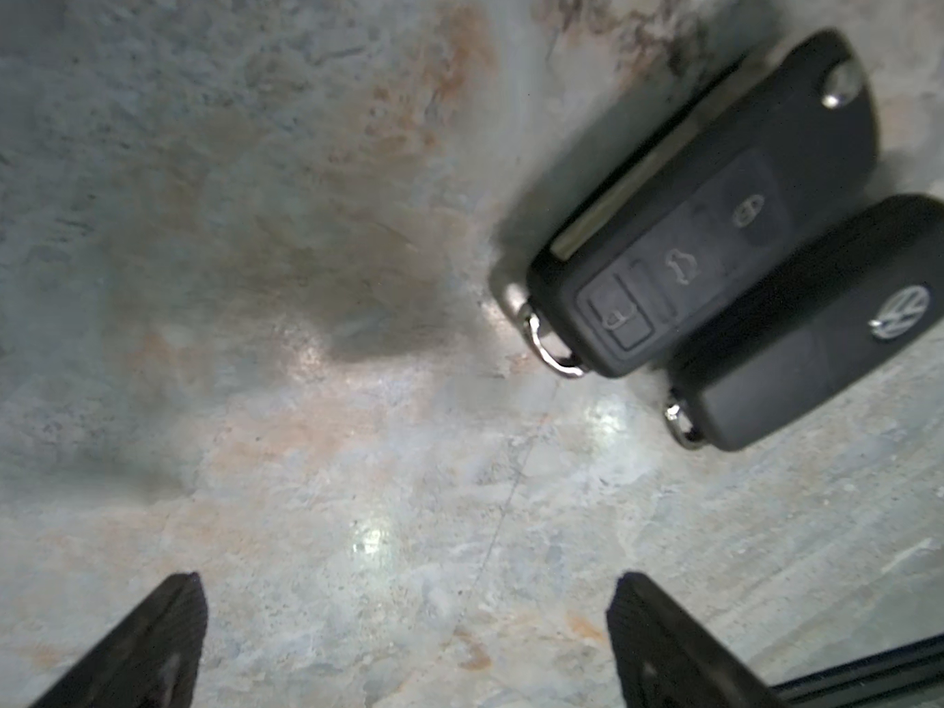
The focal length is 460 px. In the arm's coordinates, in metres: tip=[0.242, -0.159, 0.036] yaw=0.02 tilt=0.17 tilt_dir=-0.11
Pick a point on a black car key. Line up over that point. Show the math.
Black car key: at (746, 182)
Spot straight below the gripper: (385, 484)
Error right in the picture ≈ 0.063 m
Error up in the picture ≈ 0.073 m
Picture right, in the arm's axes = (cos(yaw), sin(yaw)) = (cos(0.02), sin(0.02)) = (1.000, 0.020)
Picture up, in the arm's axes = (-sin(yaw), cos(yaw)) = (-0.020, 1.000)
Move = error right × picture right + error up × picture up = 0.063 × (1.000, 0.020) + 0.073 × (-0.020, 1.000) = (0.062, 0.074) m
Goal = tip + move = (0.242, -0.159) + (0.062, 0.074) = (0.304, -0.085) m
Length of the move = √(0.062² + 0.074²) = 0.097 m
Lined up to begin with (within 0.02 m)? 0.097 ≥ 0.02, so no
